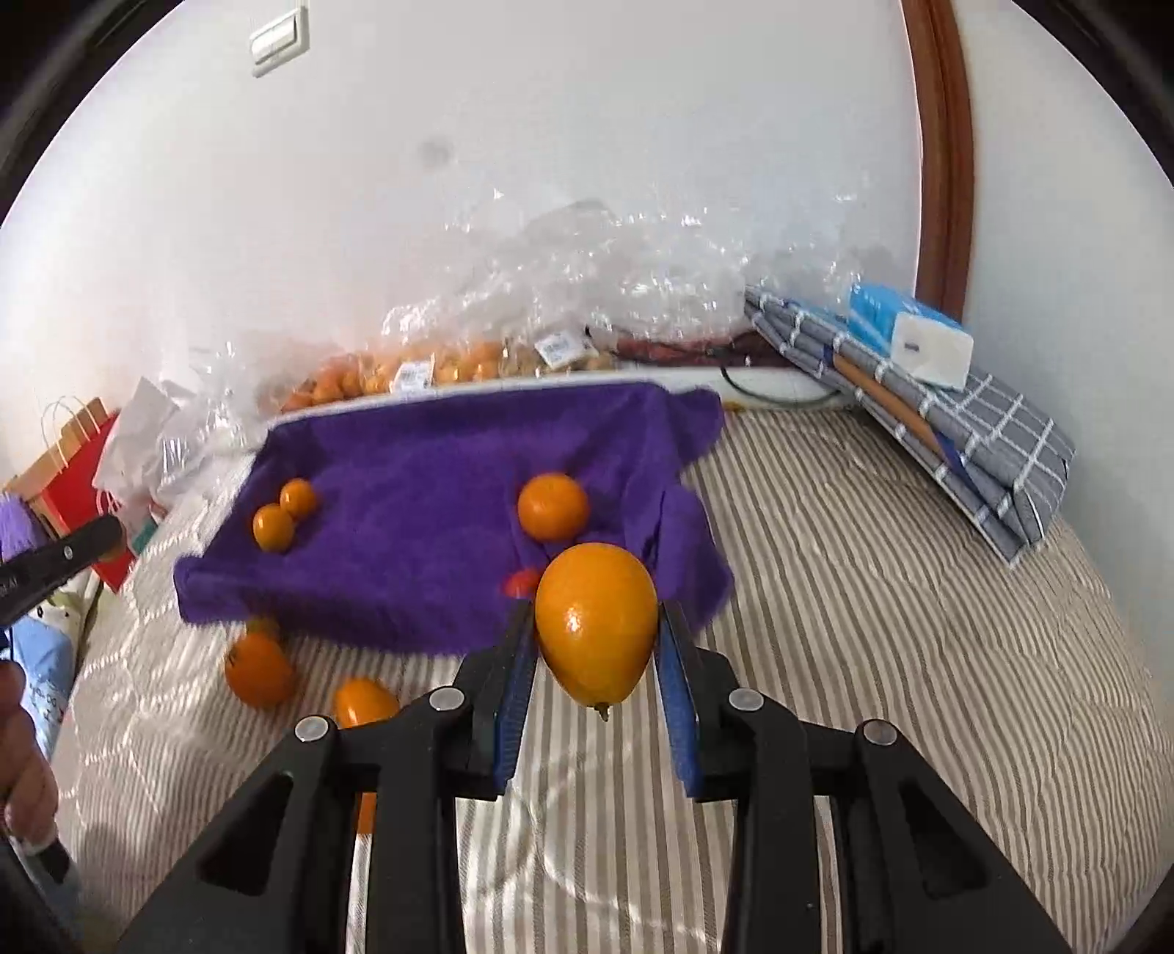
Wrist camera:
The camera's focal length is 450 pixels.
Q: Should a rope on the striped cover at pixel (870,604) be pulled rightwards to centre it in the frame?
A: no
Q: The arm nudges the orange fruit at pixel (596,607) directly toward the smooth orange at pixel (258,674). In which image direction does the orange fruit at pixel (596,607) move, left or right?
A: left
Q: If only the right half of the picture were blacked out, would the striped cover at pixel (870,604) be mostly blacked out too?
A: yes
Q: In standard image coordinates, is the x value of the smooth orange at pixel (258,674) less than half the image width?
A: yes
